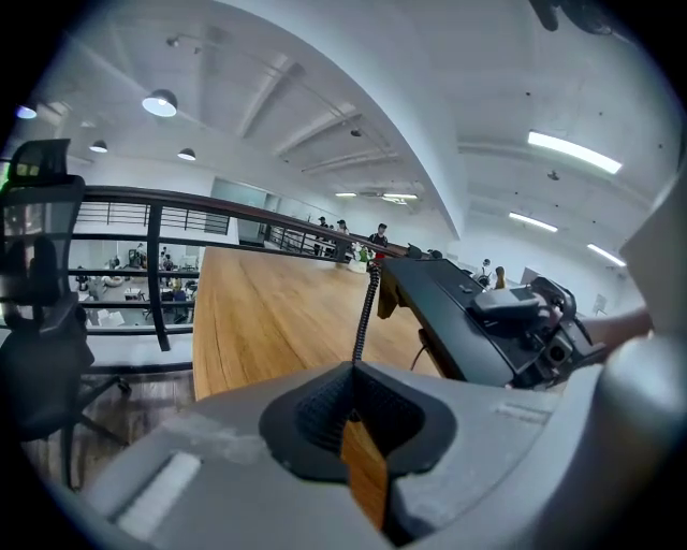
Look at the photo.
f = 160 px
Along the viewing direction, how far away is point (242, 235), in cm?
566.8
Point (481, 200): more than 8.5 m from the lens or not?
no
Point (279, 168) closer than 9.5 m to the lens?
yes
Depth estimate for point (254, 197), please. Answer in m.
5.738
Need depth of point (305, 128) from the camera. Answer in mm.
3393
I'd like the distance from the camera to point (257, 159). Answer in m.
4.843
